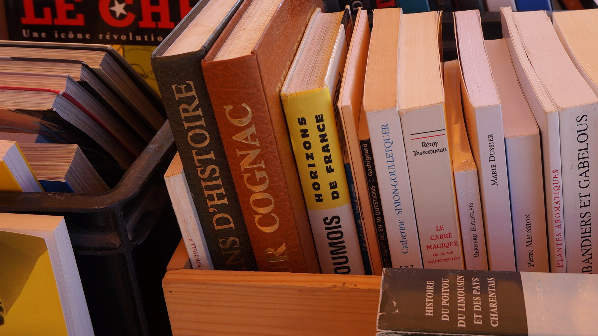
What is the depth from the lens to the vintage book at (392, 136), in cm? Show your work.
Edges: (378, 9), (399, 267)
Actual span across the view ≈ 21.7 cm
Span in the image = √((399 - 378)² + (267 - 9)²) = 259 px
Focal length ≈ 700 px
Distance = focal length × actual span / span in the image = 700 × 21.7 / 259 = 58.6 cm
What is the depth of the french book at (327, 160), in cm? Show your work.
Edges: (314, 12), (332, 273)
Actual span across the view ≈ 21.6 cm
Span in the image = √((332 - 314)² + (273 - 12)²) = 262 px
Distance = focal length × actual span / span in the image = 700 × 21.6 / 262 = 57.7 cm
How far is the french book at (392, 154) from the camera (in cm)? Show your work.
Edges: (376, 10), (399, 266)
Actual span across the view ≈ 21.6 cm
Span in the image = √((399 - 376)² + (266 - 10)²) = 257 px
Distance = focal length × actual span / span in the image = 700 × 21.6 / 257 = 58.8 cm
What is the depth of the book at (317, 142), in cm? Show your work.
Edges: (318, 11), (335, 274)
Actual span across the view ≈ 21.8 cm
Span in the image = √((335 - 318)² + (274 - 11)²) = 264 px
Distance = focal length × actual span / span in the image = 700 × 21.8 / 264 = 57.8 cm
